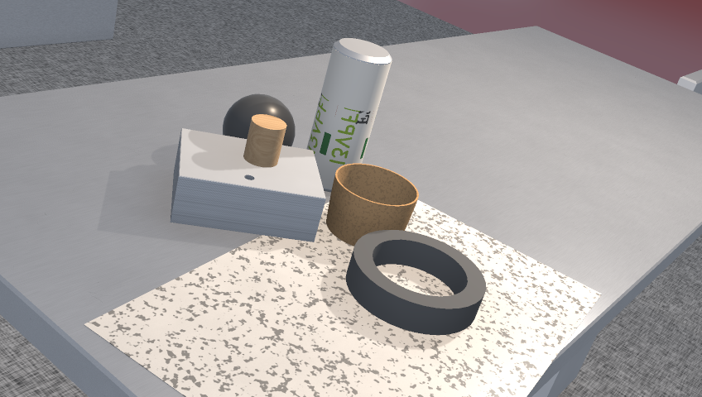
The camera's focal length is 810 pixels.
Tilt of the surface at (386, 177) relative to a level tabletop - 88 deg
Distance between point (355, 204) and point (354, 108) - 9.8 cm
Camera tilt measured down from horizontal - 26 deg
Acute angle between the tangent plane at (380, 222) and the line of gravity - 4 deg
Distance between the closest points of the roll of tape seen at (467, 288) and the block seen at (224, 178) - 3.8 cm
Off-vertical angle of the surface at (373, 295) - 0 deg
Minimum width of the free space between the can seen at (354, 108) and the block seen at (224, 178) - 1.2 cm
